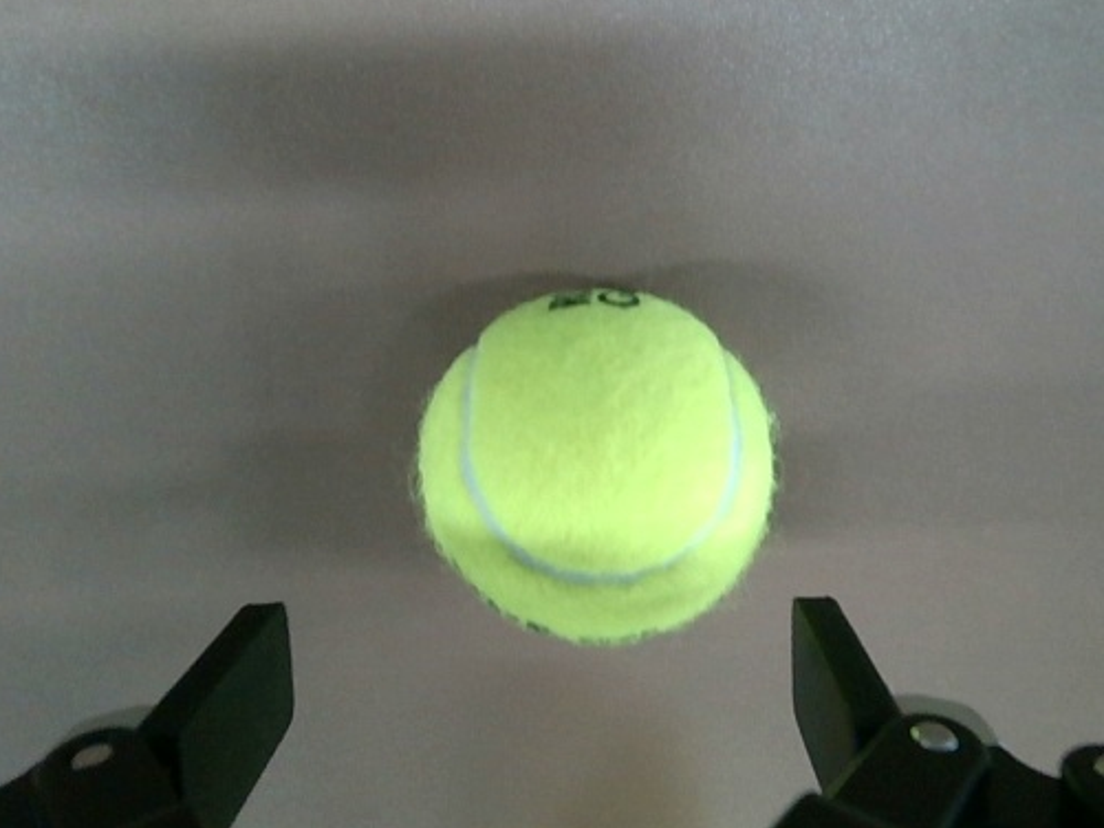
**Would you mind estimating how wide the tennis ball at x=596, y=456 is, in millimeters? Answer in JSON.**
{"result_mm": 64}

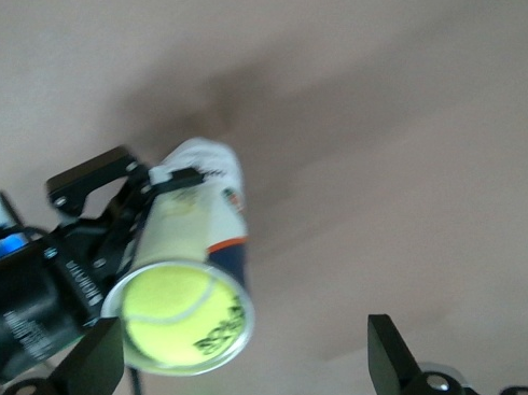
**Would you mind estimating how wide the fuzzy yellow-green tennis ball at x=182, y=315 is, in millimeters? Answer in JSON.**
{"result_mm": 62}

